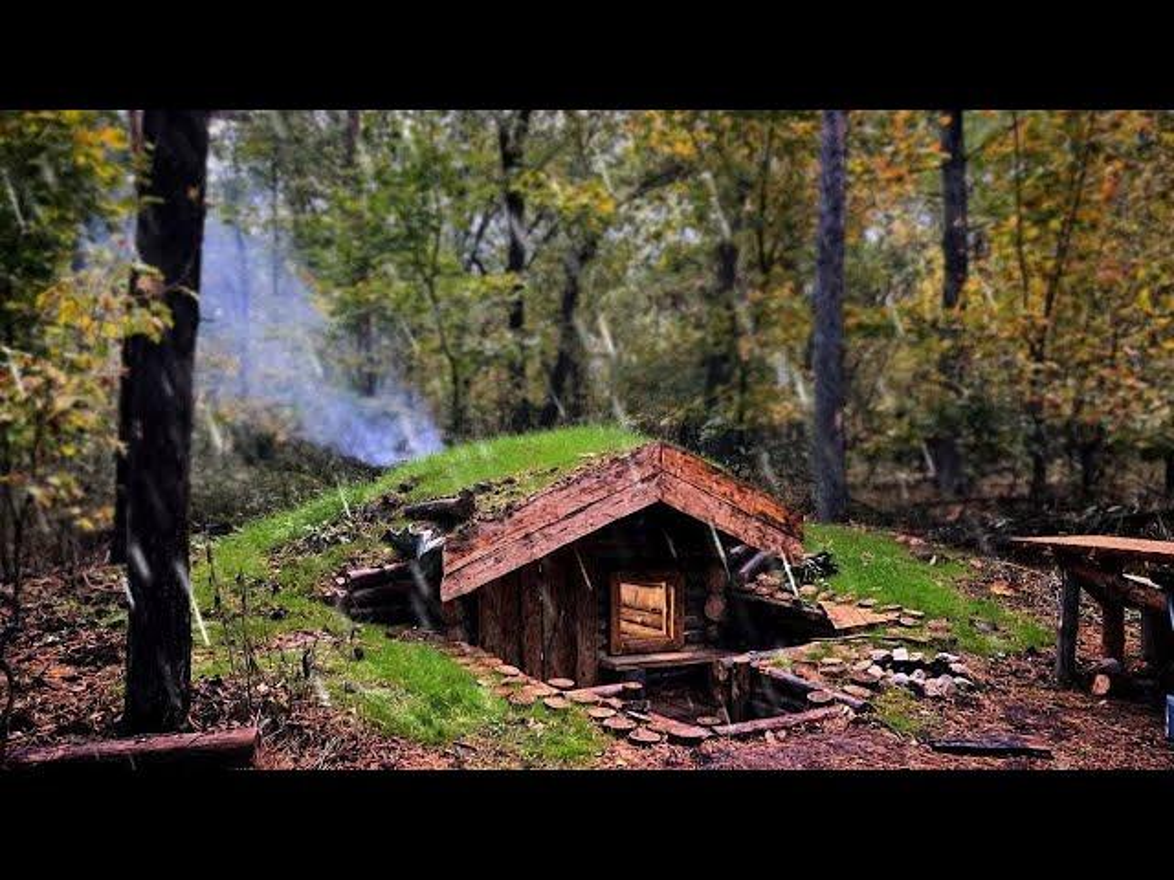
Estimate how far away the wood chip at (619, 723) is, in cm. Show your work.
Endpoints: (601, 722), (637, 726)
Physical size ≈ 28.3 cm
Size in the image = sqrt((637 - 601)^2 + (726 - 722)^2) = 36 px
Focal length ≈ 820 px
Depth = focal length * physical size / size in the image = 820 * 28.3 / 36 = 644.6 cm
